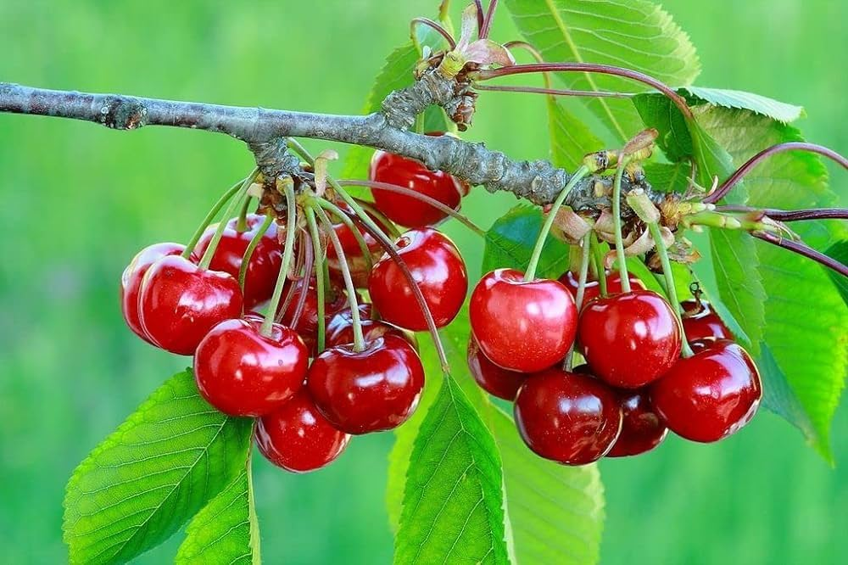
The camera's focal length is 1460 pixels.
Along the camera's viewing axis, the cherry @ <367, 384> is 0.289 m out.
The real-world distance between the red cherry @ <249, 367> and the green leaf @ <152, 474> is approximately 0.034 m.
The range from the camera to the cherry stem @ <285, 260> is 0.296 m.
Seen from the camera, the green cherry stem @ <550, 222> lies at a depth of 0.302 m.
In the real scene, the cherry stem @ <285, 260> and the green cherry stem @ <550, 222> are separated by 0.055 m, point to point.
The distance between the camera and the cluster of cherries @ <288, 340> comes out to 0.290 m.
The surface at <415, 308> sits 0.303 m from the camera.
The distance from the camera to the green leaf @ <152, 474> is 0.295 m.
